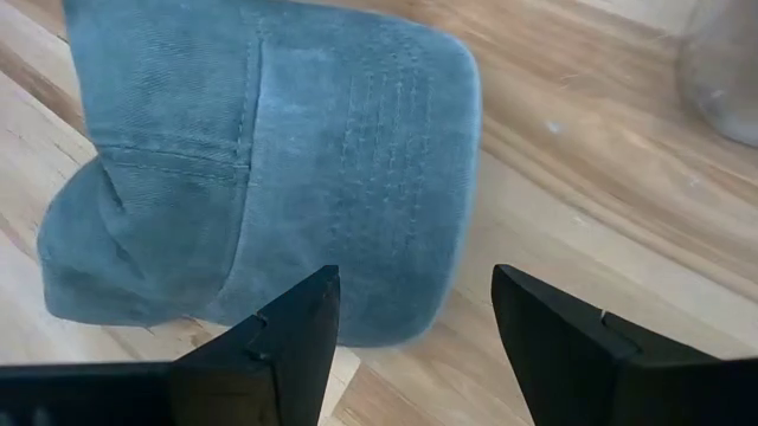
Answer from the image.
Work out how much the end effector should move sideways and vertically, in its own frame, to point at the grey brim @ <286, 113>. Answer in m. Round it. It's 0.04m left and 0.04m up in the gripper's frame.
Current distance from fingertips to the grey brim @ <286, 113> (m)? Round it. I estimate 0.07m.
